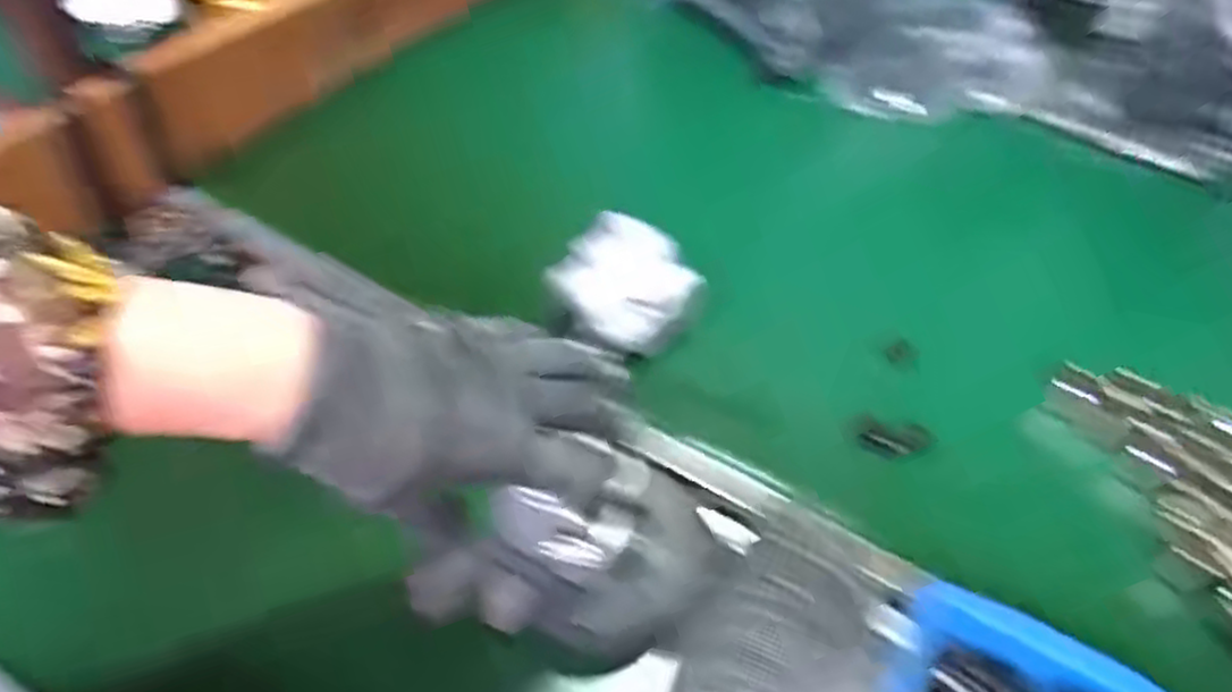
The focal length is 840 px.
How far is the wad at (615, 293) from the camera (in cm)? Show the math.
Opposite edges: (657, 227), (562, 335)
Physical size ≈ 9.1 cm
Size in pixels = √((657 - 562)² + (335 - 227)²) = 144 px
Distance = focal length × physical size / size in pixels = 840 × 9.1 / 144 = 53.1 cm
